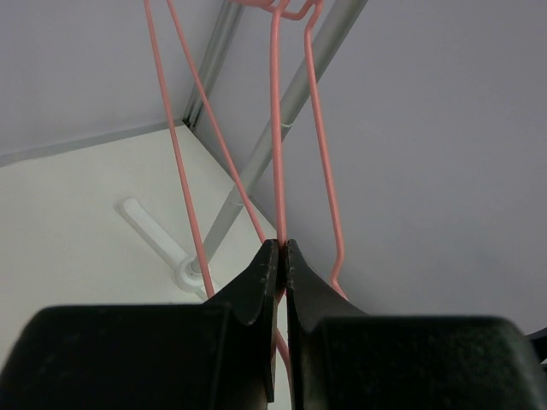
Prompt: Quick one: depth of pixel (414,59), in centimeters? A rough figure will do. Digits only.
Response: 52

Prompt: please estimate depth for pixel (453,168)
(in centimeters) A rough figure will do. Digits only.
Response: 54

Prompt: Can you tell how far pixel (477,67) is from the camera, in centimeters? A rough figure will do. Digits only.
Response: 47

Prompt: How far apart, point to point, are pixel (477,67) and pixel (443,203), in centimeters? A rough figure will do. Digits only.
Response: 22

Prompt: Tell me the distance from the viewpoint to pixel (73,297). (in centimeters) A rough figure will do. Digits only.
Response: 50

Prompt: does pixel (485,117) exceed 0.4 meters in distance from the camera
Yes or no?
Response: Yes

